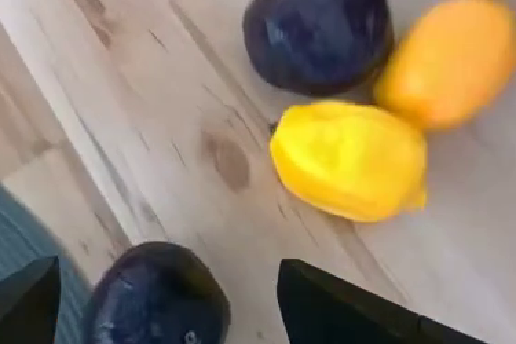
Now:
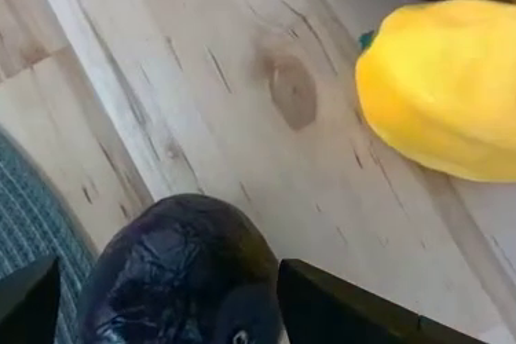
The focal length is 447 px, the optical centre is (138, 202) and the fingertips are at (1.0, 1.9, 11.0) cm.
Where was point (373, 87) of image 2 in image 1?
[283, 160]
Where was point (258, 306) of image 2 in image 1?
[201, 314]
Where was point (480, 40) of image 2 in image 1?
[339, 129]
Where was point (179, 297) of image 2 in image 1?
[145, 306]
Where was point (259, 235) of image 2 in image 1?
[203, 267]
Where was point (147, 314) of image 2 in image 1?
[126, 322]
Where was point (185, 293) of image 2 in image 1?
[149, 303]
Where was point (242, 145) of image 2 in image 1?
[197, 204]
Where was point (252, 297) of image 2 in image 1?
[197, 308]
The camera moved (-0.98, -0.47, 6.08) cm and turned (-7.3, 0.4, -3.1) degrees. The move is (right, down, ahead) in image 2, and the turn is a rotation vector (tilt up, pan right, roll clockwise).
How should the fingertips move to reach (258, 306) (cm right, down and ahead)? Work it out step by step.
Match in image 1: (201, 314)
Lens distortion: small
With the camera's turn undone = (201, 314) rotated by (7.3, -0.4, 3.1) degrees = (192, 258)
Disparity in x = 192 - 258 = -66 px
Pixels from centre = 192 - 138 = 54 px
Depth = (focal length × move right - pixels from centre × move ahead) / disparity = (447 × (-0.98) - 54 × 6.08) / (-66) = (-438.06 - 328.32) / (-66) = -766.38 / (-66) = 11.6 cm
Right of the camera = (x - centre x) × depth / focal length = (258 - 138) × 11.6 / 447 = 3.1 cm
Down from the camera = (y - centre y) × depth / focal length = (306 - 202) × 11.6 / 447 = 2.7 cm
Offset = (right, down, depth) - fingertips = (3.1, 2.7, 11.6) - (1.0, 1.9, 11.0) = (2.1, 0.8, 0.6) cm
Would the fingertips close on that exact spot? maybe
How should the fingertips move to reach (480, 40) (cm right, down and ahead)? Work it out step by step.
Match in image 1: (339, 129)
Lens distortion: small
With the camera's turn undone = (339, 129) rotated by (7.3, -0.4, 3.1) degrees = (346, 81)
Disparity in x = 346 - 480 = -134 px
Pixels from centre = 346 - 138 = 208 px
Depth = (focal length × move right - pixels from centre × move ahead) / disparity = (447 × (-0.98) - 208 × 6.08) / (-134) = (-438.06 - 1264.64) / (-134) = -1702.7 / (-134) = 12.7 cm
Right of the camera ≈ 9.9 cm
Down from the camera ≈ -4.7 cm
Offset = (right, down, depth) - fingertips = (9.9, -4.7, 12.7) - (1.0, 1.9, 11.0) = (8.9, -6.6, 1.7) cm
Would the fingertips close on that exact spot? no
